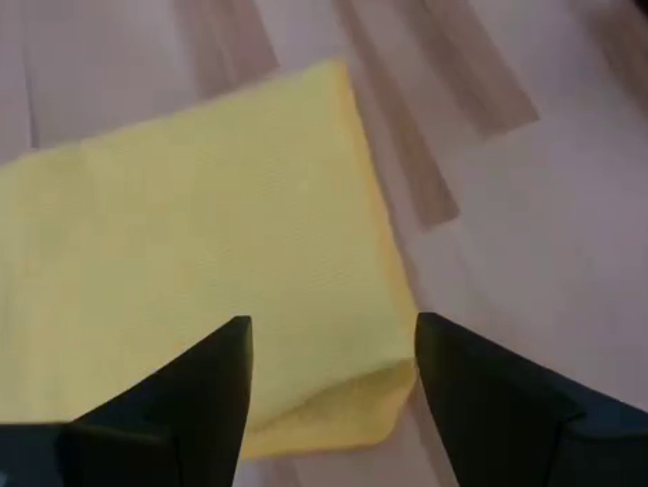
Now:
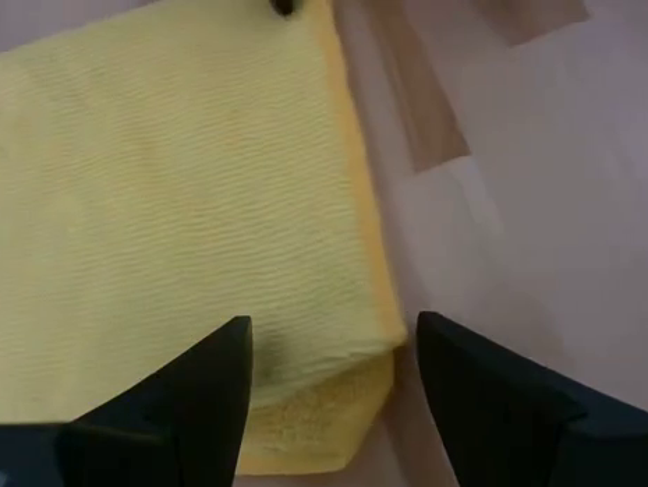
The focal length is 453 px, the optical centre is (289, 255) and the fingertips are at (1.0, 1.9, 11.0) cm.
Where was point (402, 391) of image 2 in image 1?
[420, 386]
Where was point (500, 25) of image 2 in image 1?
[479, 125]
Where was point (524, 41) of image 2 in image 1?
[493, 136]
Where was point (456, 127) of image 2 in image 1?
[450, 198]
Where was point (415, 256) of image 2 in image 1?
[425, 291]
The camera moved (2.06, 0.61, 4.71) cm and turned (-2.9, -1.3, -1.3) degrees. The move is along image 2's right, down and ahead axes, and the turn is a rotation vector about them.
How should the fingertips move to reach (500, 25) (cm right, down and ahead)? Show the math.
Match in image 1: (479, 125)
Lens distortion: small
With the camera's turn undone = (479, 125) rotated by (2.9, 1.3, 1.3) degrees = (498, 103)
Shift in y = 103 − 25 = 78 px
Pixels from centre = 103 − 255 = -152 px
Depth = (focal length × move down − pixels from centre × move ahead) / shift = (453 × 0.61 − (-152) × 4.71) / 78 = (276.33 − (-715.92)) / 78 = 992.25 / 78 = 12.7 cm
Right of the camera = (x − centre x) × depth / focal length = (500 − 289) × 12.7 / 453 = 5.9 cm
Down from the camera = (y − centre y) × depth / focal length = (25 − 255) × 12.7 / 453 = -6.4 cm
Offset = (right, down, depth) − fingertips = (5.9, -6.4, 12.7) − (1.0, 1.9, 11.0) = (4.9, -8.3, 1.7) cm
Between the fingers? no
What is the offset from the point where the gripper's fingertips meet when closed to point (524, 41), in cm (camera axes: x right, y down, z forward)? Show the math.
Match in image 1: (493, 136)
Lens distortion: small
With the camera's turn undone = (493, 136) rotated by (2.9, 1.3, 1.3) degrees = (512, 115)
Shift in y = 115 − 41 = 74 px
Pixels from centre = 115 − 255 = -140 px
Depth = (focal length × move down − pixels from centre × move ahead) / shift = (453 × 0.61 − (-140) × 4.71) / 74 = (276.33 − (-659.4)) / 74 = 935.73 / 74 = 12.6 cm
Right of the camera = (x − centre x) × depth / focal length = (524 − 289) × 12.6 / 453 = 6.5 cm
Down from the camera = (y − centre y) × depth / focal length = (41 − 255) × 12.6 / 453 = -6.0 cm
Offset = (right, down, depth) − fingertips = (6.5, -6.0, 12.6) − (1.0, 1.9, 11.0) = (5.5, -7.9, 1.6) cm
Between the fingers? no
